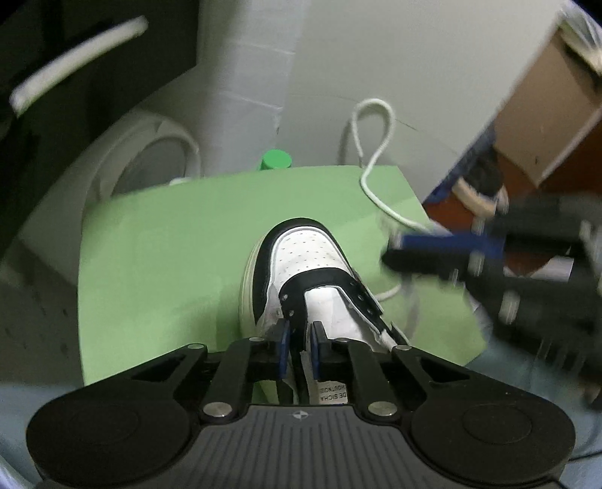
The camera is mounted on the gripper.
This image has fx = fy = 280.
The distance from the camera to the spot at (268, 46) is thirty centimetres.
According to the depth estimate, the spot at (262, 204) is thirty-two centimetres from the camera.
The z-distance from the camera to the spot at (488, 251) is eleven centimetres.
